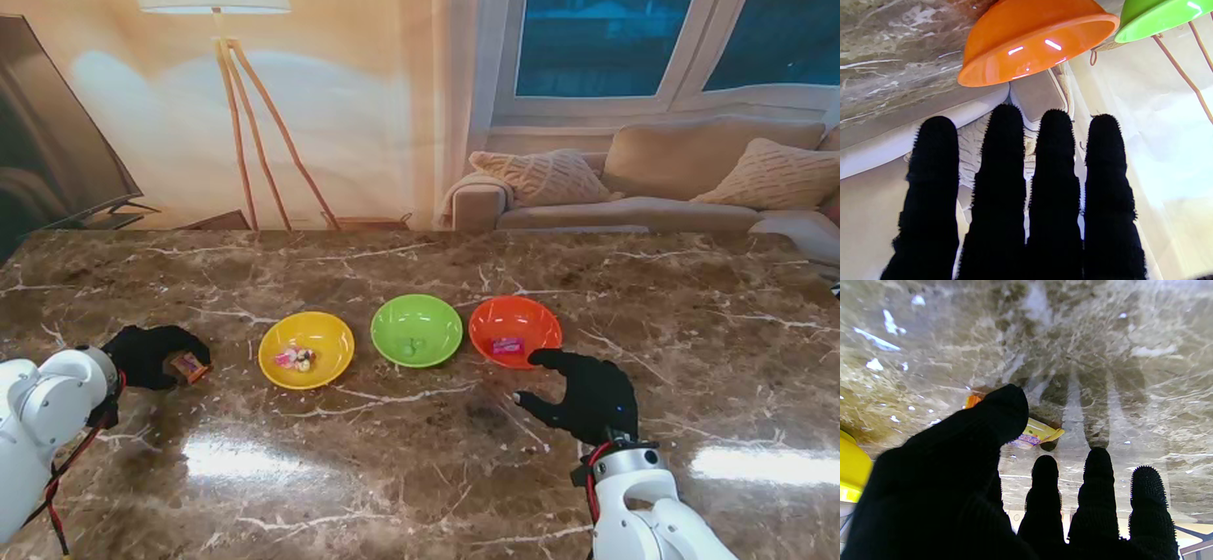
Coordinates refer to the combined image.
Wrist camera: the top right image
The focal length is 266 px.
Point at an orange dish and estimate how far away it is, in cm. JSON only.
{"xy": [1026, 38], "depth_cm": 17.4}
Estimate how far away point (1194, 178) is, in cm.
60.0
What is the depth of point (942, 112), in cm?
50.2
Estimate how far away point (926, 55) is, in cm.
27.7
